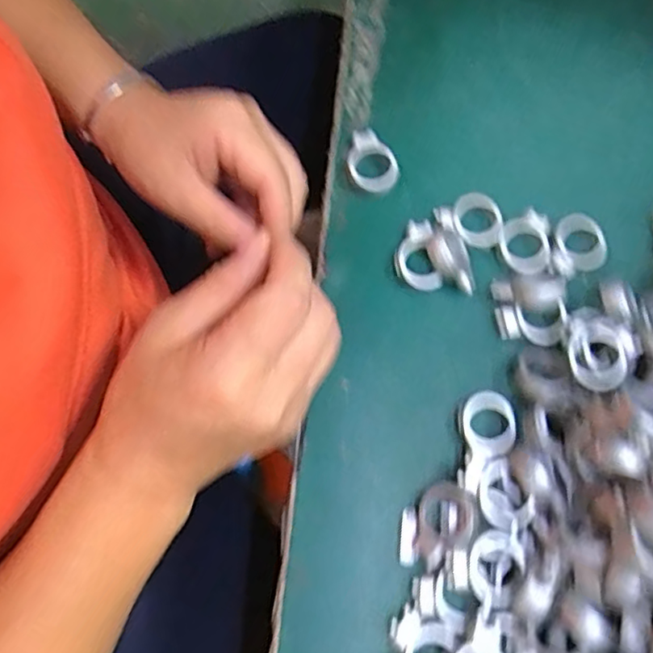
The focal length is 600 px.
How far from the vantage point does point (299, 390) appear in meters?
0.244

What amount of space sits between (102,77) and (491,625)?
0.328 metres

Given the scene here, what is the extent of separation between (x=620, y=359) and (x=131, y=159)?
25.3 cm

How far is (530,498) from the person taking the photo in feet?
0.862

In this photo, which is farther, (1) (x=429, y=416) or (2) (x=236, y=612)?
(2) (x=236, y=612)

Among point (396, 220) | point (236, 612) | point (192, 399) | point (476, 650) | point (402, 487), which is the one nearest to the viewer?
point (192, 399)

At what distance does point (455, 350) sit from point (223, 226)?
13.3 centimetres

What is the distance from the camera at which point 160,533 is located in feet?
0.838

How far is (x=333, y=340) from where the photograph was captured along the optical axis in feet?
0.852

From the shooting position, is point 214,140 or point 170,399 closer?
point 170,399

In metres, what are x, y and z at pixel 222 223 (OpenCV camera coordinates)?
(-0.053, -0.053, 0.304)

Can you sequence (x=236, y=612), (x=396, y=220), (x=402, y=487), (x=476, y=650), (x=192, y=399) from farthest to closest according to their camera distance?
1. (x=236, y=612)
2. (x=396, y=220)
3. (x=402, y=487)
4. (x=476, y=650)
5. (x=192, y=399)

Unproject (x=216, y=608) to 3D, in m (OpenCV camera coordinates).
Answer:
(-0.071, 0.184, 0.400)

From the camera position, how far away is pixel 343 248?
318 millimetres

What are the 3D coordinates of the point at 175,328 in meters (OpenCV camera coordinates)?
(-0.060, 0.000, 0.242)

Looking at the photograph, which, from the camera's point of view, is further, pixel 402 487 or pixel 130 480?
pixel 402 487

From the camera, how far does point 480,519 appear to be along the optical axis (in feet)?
0.861

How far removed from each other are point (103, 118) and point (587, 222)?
0.837 feet

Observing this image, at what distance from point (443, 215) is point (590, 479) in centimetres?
14.3

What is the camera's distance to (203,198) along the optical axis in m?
0.301

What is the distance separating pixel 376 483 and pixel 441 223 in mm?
135

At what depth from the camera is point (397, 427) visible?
291 millimetres

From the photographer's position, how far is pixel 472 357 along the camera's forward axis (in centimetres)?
29.8
